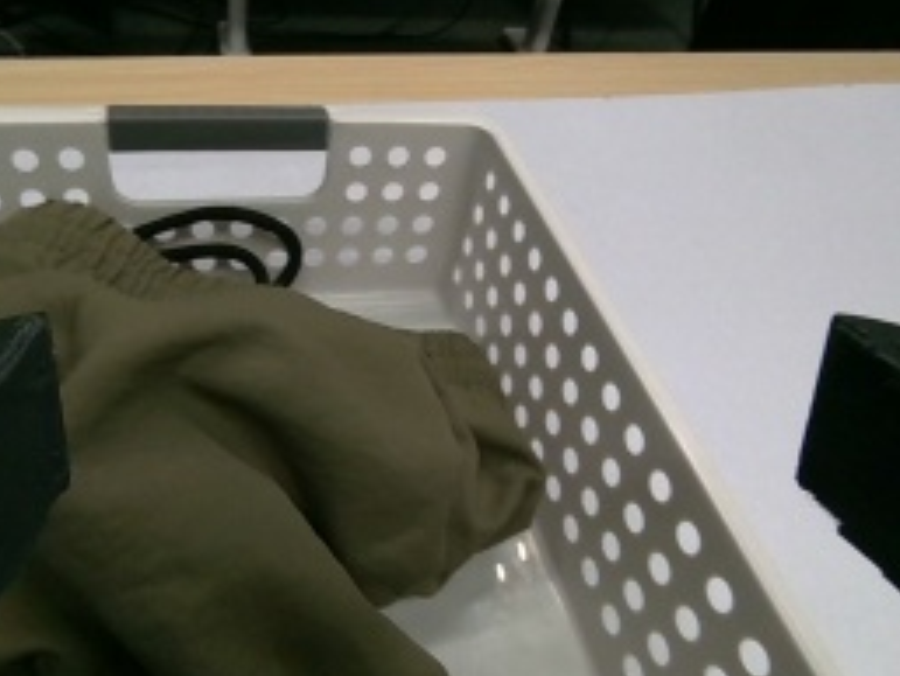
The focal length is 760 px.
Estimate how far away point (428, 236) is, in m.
0.315
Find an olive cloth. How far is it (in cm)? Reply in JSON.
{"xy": [306, 464], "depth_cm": 16.2}
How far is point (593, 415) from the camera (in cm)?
22.5
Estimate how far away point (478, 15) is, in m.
2.136
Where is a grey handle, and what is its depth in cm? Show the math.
Location: (148, 127)
Opposite edges: (110, 127), (327, 127)
Apparent size = 327 − 110 = 217 px
True size ≈ 7.5 cm
Distance = focal length × true size ÷ apparent size = 760 × 7.5 ÷ 217 = 26.3 cm
